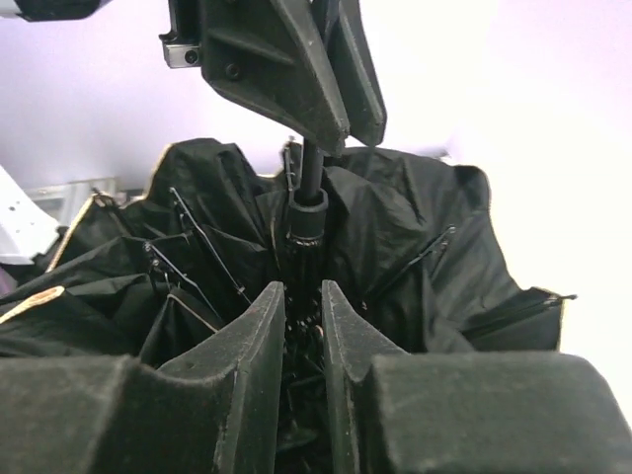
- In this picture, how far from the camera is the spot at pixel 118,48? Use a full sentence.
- In this image, the depth of the spot at pixel 118,48 is roughly 60.7 centimetres.
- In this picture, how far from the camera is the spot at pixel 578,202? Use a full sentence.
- In this image, the depth of the spot at pixel 578,202 is roughly 62.1 centimetres.
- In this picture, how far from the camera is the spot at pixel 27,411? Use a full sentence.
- In this image, the depth of the spot at pixel 27,411 is roughly 3.2 centimetres.
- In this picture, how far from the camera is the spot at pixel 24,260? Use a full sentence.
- In this image, the depth of the spot at pixel 24,260 is roughly 45.9 centimetres.
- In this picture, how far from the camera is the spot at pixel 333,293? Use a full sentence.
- In this image, the depth of the spot at pixel 333,293 is roughly 12.6 centimetres.
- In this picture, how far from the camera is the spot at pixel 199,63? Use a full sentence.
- In this image, the depth of the spot at pixel 199,63 is roughly 17.6 centimetres.
